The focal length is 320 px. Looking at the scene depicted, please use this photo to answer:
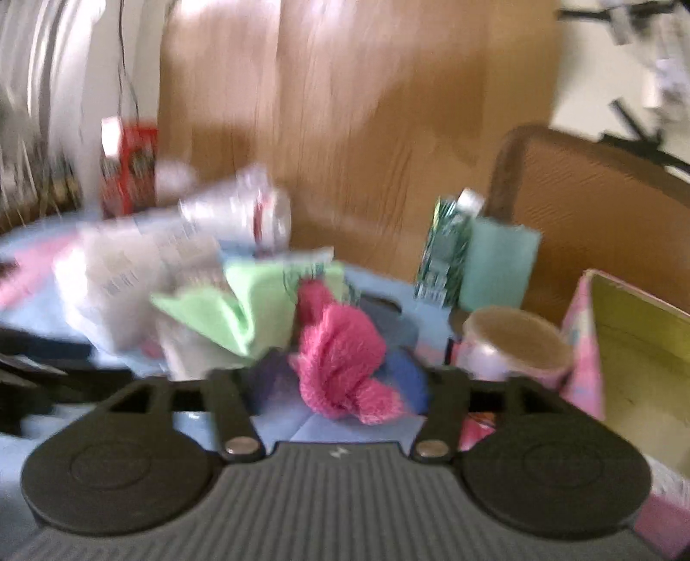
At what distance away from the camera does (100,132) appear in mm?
572

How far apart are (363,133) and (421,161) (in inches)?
3.65

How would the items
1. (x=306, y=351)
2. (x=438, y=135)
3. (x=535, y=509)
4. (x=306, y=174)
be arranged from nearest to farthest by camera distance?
1. (x=535, y=509)
2. (x=306, y=351)
3. (x=438, y=135)
4. (x=306, y=174)

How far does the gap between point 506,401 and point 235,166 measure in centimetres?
58.2

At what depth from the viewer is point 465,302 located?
1.150 ft

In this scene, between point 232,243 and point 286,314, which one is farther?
point 232,243

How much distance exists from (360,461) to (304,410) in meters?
0.158

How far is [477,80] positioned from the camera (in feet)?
1.039

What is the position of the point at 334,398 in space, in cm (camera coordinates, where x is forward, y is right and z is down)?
(18.1, -0.2, 7.0)

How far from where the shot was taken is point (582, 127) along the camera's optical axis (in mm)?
283

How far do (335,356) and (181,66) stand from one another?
2.258 ft

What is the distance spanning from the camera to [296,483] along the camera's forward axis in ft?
0.153

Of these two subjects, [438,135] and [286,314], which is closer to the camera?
[286,314]

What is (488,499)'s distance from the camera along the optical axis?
3.9cm

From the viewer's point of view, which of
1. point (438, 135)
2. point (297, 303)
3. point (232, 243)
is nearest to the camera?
point (297, 303)

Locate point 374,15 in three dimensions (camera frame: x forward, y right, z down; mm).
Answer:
(334, 51, -370)

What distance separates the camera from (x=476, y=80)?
317mm

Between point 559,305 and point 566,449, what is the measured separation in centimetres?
38.0

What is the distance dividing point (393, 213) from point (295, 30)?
0.342 metres

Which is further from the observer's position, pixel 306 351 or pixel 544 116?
pixel 544 116

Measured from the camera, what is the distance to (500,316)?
0.233 meters

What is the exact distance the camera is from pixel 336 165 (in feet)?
1.502

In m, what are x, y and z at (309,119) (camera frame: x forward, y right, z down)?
(0.450, -0.044, -0.245)
